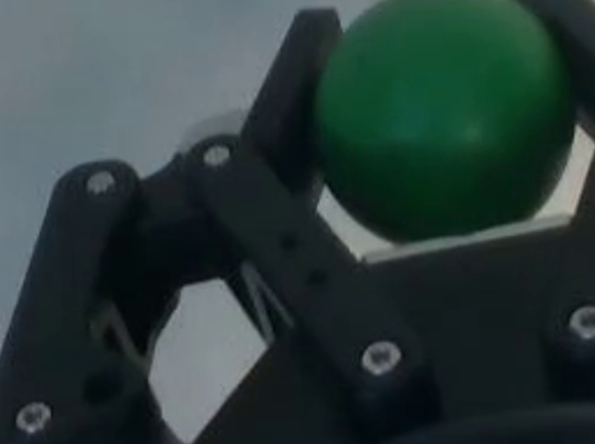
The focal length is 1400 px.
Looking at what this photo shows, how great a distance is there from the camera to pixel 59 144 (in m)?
0.341

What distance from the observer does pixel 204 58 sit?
0.323 metres

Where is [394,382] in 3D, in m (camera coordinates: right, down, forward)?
(0.009, 0.015, 0.132)

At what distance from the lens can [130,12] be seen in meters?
0.314

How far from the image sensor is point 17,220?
359mm

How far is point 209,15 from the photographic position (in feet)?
1.031

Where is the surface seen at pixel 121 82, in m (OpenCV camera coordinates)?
(-0.041, -0.033, 0.328)

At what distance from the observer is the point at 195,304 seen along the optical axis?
0.379 meters

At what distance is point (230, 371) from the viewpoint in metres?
0.397

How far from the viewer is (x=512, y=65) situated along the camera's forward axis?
0.191 metres
